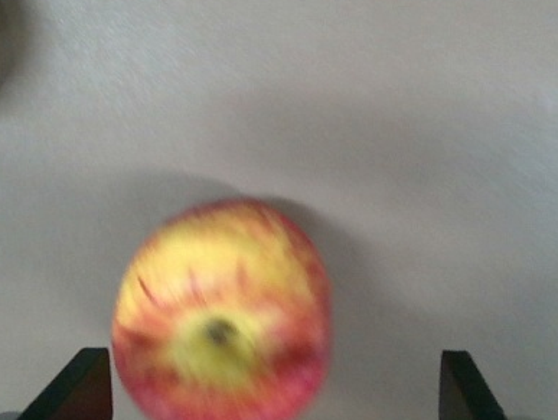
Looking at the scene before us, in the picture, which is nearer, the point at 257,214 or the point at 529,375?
the point at 257,214

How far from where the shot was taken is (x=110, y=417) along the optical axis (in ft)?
0.521

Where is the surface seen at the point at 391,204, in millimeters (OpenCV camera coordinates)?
(45, -2, 220)

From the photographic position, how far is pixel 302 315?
0.167 m

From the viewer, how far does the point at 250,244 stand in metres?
0.167

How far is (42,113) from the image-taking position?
8.49 inches

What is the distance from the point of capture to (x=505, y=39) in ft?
0.675

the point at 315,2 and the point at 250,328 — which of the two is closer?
the point at 250,328

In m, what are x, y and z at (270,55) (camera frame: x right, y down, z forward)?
(-0.003, -0.059, 0.209)

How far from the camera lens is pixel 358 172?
0.218m

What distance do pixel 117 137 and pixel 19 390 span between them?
0.368 feet

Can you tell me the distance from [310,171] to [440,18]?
0.077 metres

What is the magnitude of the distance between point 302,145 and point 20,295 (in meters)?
0.127

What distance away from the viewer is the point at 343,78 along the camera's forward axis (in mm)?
210

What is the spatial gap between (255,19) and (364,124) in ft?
0.188

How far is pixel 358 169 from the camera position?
0.218 m

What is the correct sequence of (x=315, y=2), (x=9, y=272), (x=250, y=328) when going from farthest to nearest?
(x=9, y=272)
(x=315, y=2)
(x=250, y=328)
